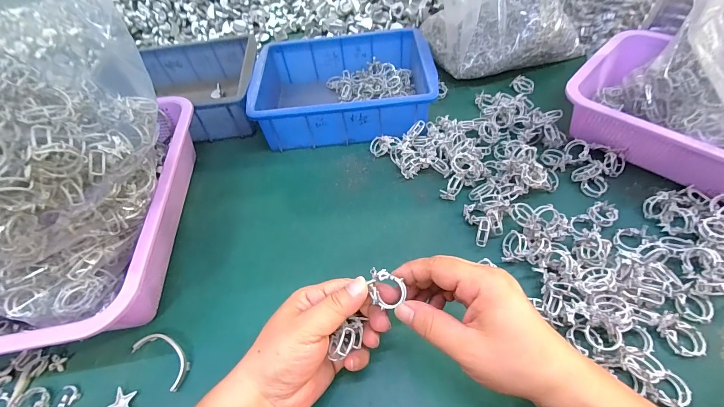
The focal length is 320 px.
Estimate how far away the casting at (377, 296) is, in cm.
23.7
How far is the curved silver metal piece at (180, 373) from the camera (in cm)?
29.6
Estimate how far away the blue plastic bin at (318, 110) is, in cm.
47.0
